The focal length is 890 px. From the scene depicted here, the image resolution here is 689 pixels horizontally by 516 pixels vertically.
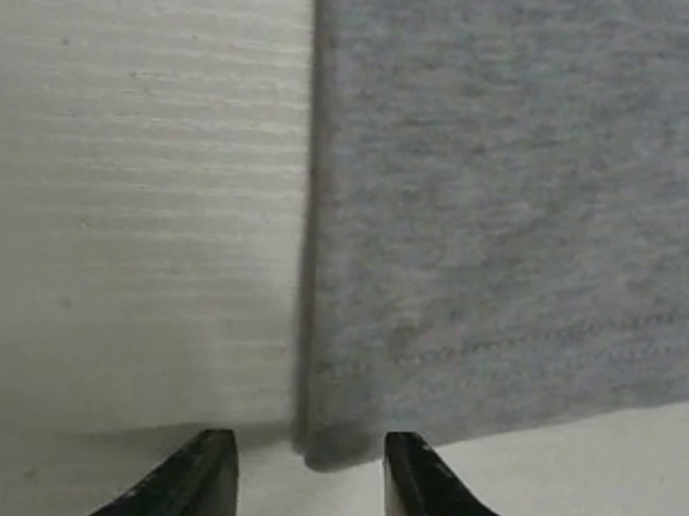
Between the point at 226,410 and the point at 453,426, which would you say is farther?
the point at 453,426

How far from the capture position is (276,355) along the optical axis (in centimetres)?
15.2

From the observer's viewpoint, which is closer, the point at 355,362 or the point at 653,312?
the point at 355,362

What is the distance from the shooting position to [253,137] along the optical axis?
0.460 feet

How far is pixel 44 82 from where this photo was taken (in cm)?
12.6

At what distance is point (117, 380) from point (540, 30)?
0.301 ft

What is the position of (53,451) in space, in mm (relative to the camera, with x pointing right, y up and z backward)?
(-47, -31, -140)

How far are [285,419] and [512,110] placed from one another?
2.64 inches

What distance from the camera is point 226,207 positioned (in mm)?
141

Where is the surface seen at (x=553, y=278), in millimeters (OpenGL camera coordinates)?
(40, -4, -171)

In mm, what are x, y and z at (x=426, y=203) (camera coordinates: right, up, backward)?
(14, 9, -155)

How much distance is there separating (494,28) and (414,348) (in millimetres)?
57

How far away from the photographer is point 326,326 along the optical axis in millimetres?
154

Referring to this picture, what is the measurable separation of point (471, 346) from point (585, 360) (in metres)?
0.03

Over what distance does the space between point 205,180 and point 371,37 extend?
34 mm

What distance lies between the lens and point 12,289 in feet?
0.43

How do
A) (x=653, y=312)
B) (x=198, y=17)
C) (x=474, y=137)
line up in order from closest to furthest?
(x=198, y=17) < (x=474, y=137) < (x=653, y=312)

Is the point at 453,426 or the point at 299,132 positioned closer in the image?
the point at 299,132

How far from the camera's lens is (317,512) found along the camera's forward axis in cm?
16.4

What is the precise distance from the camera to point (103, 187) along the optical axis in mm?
133

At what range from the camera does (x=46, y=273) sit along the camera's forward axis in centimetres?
13.3

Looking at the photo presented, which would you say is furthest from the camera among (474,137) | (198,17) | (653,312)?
(653,312)

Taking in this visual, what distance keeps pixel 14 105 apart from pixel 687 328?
0.14m
